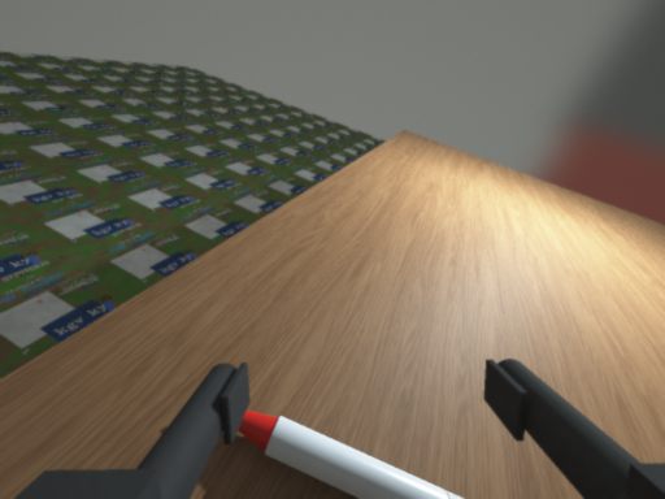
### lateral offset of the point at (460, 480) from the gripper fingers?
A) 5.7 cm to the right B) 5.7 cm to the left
A

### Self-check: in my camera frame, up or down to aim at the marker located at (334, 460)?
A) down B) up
A

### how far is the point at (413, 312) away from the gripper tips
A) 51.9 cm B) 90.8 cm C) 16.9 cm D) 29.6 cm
C

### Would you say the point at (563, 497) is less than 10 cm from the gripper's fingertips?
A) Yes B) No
B

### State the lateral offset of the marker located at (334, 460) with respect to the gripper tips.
1.1 cm to the left

